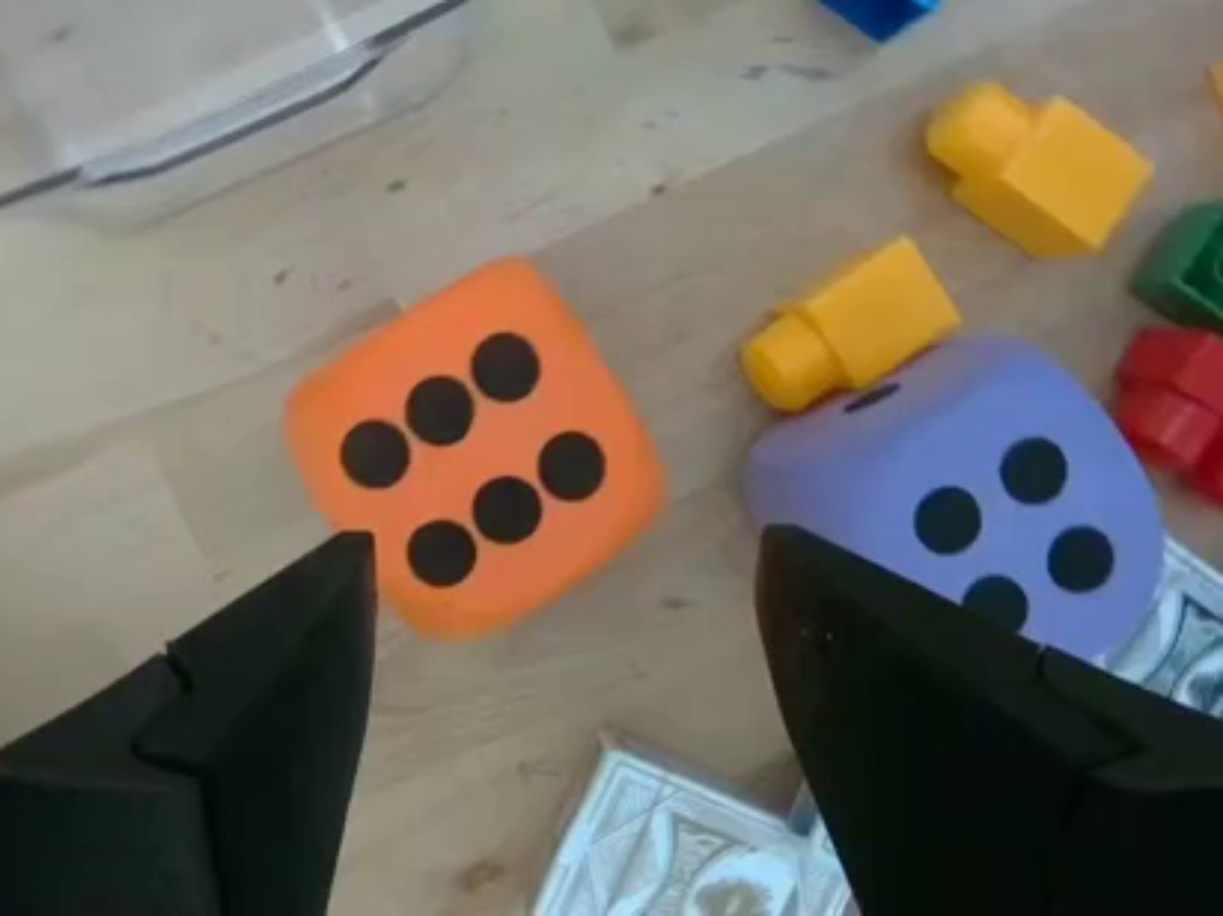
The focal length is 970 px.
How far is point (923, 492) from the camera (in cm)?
23.7
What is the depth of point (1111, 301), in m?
0.30
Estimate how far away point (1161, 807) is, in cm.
5.1
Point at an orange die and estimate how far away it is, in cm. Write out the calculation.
Pixel: (471, 450)
Edge pixels: (387, 321), (564, 592)
Size in pixels = sqrt((564 - 387)^2 + (592 - 321)^2) = 324 px
True size ≈ 8.0 cm
Depth = focal length * true size / size in pixels = 970 * 8.0 / 324 = 24.0 cm
